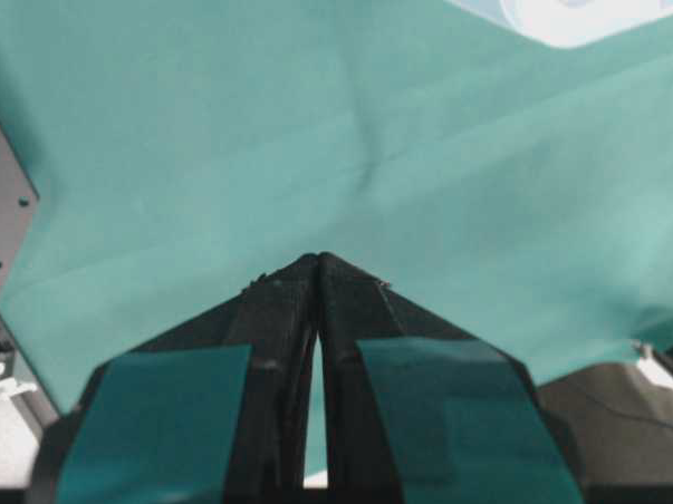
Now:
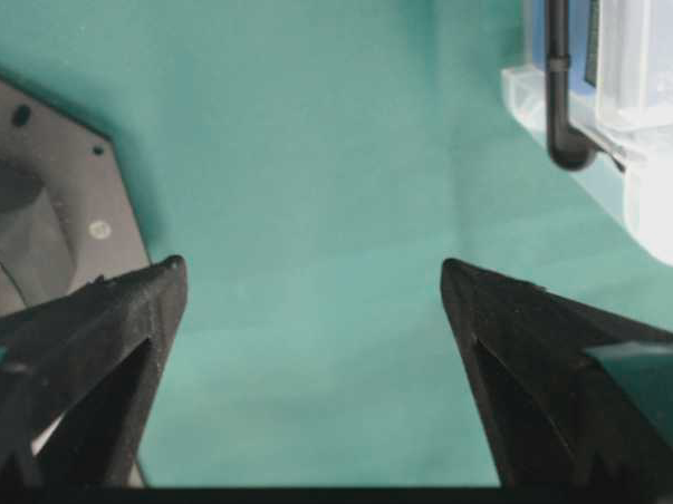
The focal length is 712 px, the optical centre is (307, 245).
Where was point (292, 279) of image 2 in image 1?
[192, 186]
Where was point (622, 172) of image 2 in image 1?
out of view
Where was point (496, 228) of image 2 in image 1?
[392, 101]
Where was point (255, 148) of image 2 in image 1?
[123, 44]
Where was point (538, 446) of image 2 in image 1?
on the gripper
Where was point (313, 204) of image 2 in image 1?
[197, 99]
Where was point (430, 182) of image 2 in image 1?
[316, 59]
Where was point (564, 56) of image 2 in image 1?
out of view
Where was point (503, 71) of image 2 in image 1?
out of view
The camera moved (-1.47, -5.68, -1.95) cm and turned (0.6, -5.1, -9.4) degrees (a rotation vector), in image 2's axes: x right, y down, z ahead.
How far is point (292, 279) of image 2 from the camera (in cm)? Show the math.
Same point in image 1: (192, 186)
Lens distortion: small
With the camera's turn undone = (192, 186) rotated by (-0.6, 5.1, 9.4) degrees = (266, 181)
Parallax in y = 181 - 279 = -98 px
Pixels from centre = 181 - 245 = -64 px
Depth = (focal length * move down - pixels from centre * move ahead) / parallax = (712 * (-5.68) - (-64) * (-1.95)) / (-98) = (-4044.16 - 124.8) / (-98) = -4168.96 / (-98) = 42.5 cm
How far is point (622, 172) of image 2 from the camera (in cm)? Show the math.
Same point in image 1: out of view, so can't triangulate
Depth by eye: about 26.8 cm
